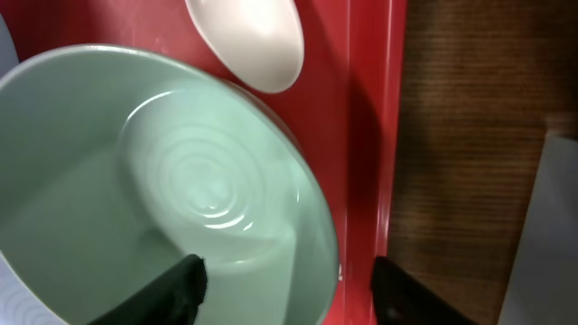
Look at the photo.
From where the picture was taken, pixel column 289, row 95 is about 4.4 in away.
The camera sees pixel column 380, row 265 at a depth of 3.4 in.
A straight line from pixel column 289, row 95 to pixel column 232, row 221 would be 2.6 in long.
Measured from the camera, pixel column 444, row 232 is 5.0 in away.
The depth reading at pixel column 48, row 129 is 3.8 in.
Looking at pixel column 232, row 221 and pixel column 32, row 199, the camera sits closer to pixel column 32, row 199.
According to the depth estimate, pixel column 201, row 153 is 5.0 in from the camera.
